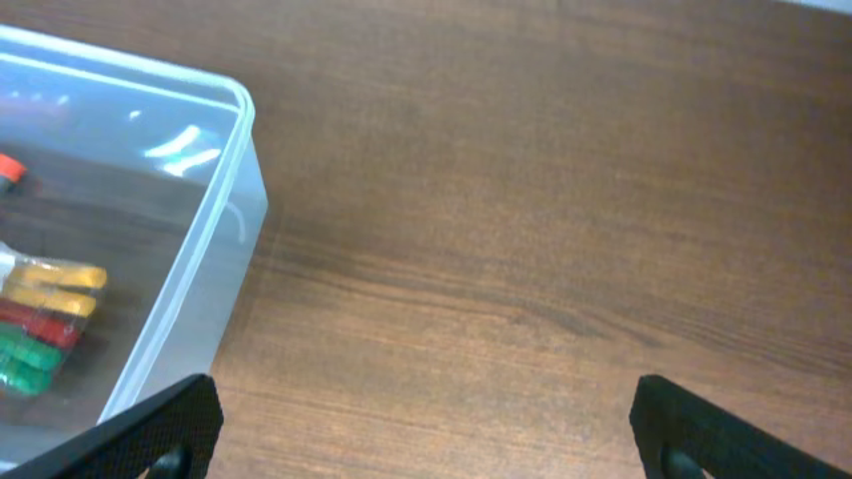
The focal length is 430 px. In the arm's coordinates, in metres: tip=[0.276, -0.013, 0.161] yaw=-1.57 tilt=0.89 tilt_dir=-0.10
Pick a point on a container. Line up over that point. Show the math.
Container: pixel (137, 201)
Going straight down, the gripper lands at: (383, 429)
Error right in the picture ≈ -0.174 m
Error up in the picture ≈ 0.139 m
Picture right, in the arm's axes = (cos(yaw), sin(yaw)) = (cos(-1.57), sin(-1.57)) = (0.001, -1.000)
Picture up, in the arm's axes = (-sin(yaw), cos(yaw)) = (1.000, 0.001)
Move = error right * picture right + error up * picture up = -0.174 * (0.001, -1.000) + 0.139 * (1.000, 0.001) = (0.139, 0.174) m
Goal = tip + move = (0.276, -0.013) + (0.139, 0.174) = (0.415, 0.161) m
Distance to move = sqrt(0.139^2 + 0.174^2) = 0.223 m
Already lined up (within 0.02 m)? 0.223 >= 0.02, so no
